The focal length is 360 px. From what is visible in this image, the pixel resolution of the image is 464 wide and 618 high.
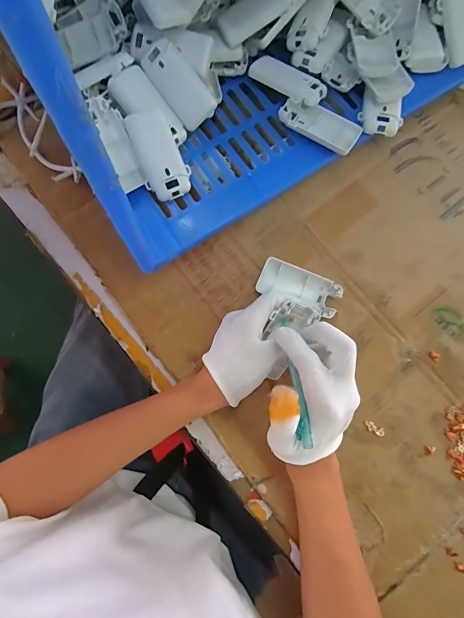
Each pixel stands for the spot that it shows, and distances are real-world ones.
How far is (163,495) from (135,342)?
0.196 meters

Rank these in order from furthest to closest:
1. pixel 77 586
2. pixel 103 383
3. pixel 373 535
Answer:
pixel 103 383 → pixel 373 535 → pixel 77 586

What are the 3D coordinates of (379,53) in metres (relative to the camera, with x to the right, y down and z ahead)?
(0.167, -0.290, 0.412)

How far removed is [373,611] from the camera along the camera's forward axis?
12.95 inches

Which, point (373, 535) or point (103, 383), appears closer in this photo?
point (373, 535)

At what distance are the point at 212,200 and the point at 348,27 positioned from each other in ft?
0.864

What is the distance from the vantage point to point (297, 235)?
441 millimetres

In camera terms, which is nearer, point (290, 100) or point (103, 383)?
point (290, 100)

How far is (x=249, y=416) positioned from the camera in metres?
0.399

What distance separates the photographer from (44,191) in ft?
1.484

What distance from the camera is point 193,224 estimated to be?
1.348ft

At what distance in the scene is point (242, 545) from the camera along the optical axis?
0.524m

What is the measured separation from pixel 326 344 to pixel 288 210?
0.198m

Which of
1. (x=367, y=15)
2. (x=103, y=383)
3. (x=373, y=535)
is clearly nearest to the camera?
(x=373, y=535)

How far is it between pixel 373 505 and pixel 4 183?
0.570m

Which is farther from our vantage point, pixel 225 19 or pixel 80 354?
pixel 80 354

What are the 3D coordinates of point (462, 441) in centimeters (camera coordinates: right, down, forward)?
(24.7, 14.2, 38.9)

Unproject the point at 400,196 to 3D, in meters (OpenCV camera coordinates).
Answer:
(0.212, -0.142, 0.455)

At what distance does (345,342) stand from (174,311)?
20.4 centimetres

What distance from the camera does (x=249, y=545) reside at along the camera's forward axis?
0.533m

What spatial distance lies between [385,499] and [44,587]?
1.046 ft

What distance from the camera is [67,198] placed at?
0.446 metres

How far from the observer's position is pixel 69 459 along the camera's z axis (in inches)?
13.63
